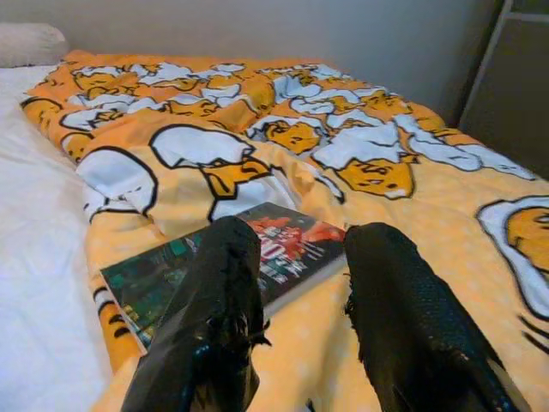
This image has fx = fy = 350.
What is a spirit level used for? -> It is used to check whether a surface is perfectly horizontal or vertical.
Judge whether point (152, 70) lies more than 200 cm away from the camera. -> no
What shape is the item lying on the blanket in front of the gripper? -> Flat and rectangular
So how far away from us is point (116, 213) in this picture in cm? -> 37.0
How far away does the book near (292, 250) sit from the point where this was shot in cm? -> 32.6
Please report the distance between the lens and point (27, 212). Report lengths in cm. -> 43.6
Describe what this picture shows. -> Two dark gripper fingers reach toward a book with a dark, colorful cover lying on an orange and yellow cartoon-patterned blanket on a bed.
